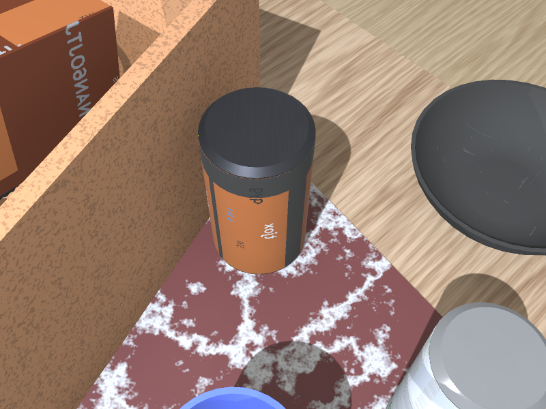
the can @ column 257, row 176 depth ... 0.320 meters
farther-by the spot at column 190, row 268 vs the spot at column 8, row 331 ... 0.153 meters
Euclidean distance the can @ column 257, row 176 to the spot at column 8, row 331 ... 0.141 meters
closer one (the spot at column 190, row 149, the spot at column 139, row 143) ... the spot at column 139, row 143
nearest pick (the spot at column 357, row 138, the spot at column 383, row 404) ... the spot at column 383, row 404
Euclidean distance the spot at column 145, row 157 to the spot at column 190, row 149 ... 0.051 meters
the spot at column 145, row 157 depth ... 0.318 meters
Distance (the spot at column 383, row 404, the spot at column 139, row 143) ... 0.216 meters
